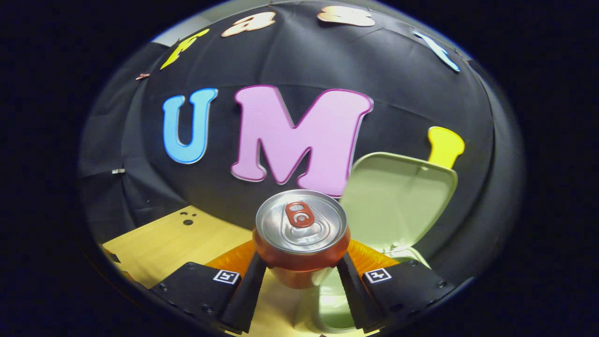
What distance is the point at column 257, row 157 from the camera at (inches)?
15.9
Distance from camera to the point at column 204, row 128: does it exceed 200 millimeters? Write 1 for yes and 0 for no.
1
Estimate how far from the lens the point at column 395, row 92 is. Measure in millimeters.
265
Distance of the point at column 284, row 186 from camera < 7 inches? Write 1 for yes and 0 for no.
0
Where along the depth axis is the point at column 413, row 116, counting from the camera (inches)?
10.6
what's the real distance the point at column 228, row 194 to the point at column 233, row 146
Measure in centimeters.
21.8
